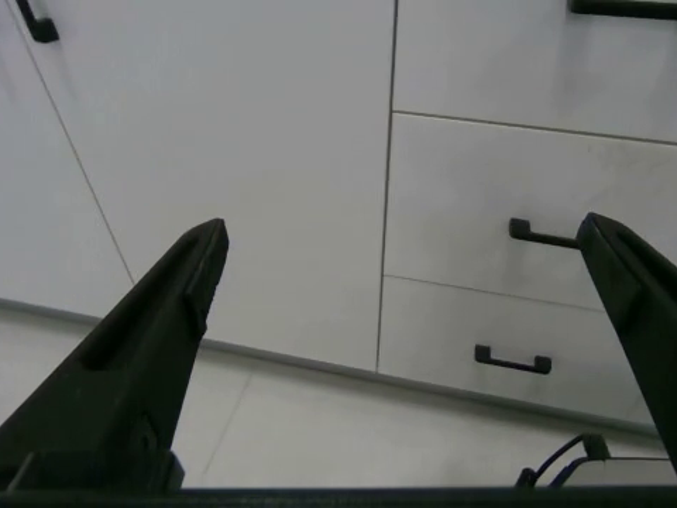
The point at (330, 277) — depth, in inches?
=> 23.6
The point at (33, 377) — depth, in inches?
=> 33.5
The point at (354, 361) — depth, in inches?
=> 27.3
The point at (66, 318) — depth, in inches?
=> 36.2
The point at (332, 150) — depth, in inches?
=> 19.1
